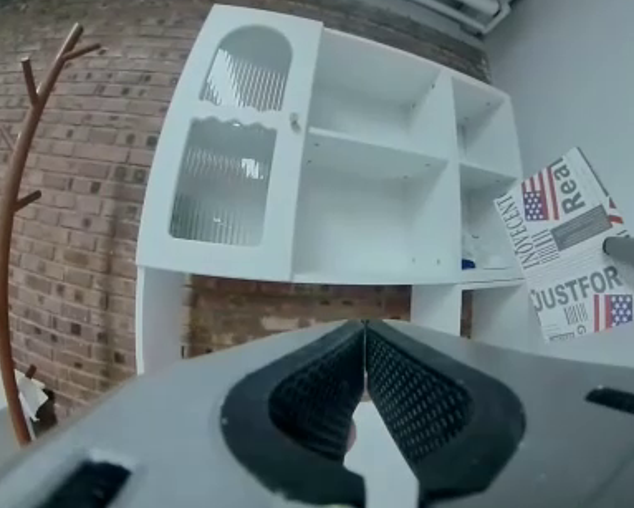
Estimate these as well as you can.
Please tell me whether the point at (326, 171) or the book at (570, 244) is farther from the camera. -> the point at (326, 171)
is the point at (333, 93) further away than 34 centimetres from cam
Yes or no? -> yes
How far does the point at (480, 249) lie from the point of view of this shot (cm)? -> about 70.1 centimetres
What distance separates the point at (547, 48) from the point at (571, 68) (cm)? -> about 19.4 centimetres
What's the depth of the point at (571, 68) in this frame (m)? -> about 0.521 metres
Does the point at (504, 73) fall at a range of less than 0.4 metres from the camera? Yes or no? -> no
